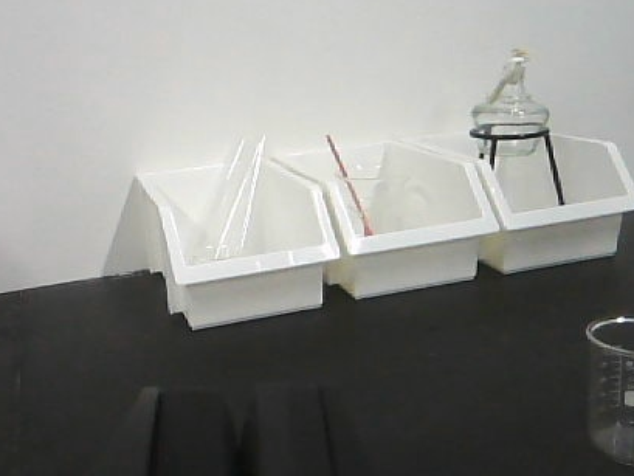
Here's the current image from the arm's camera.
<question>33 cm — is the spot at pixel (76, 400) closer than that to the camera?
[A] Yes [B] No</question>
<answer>B</answer>
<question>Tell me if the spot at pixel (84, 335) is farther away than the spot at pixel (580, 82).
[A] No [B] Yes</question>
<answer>A</answer>
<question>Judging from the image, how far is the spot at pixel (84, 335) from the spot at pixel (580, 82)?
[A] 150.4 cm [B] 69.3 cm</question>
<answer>B</answer>
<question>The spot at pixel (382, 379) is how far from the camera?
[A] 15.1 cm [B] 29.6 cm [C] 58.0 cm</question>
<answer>C</answer>
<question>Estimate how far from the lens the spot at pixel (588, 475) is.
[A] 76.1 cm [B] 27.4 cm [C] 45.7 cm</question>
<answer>C</answer>
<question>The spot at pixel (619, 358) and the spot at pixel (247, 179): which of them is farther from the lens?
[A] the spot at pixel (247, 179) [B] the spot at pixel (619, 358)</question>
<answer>A</answer>
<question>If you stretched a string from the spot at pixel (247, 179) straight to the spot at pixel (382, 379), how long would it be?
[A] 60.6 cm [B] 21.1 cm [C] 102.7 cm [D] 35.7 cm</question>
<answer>D</answer>
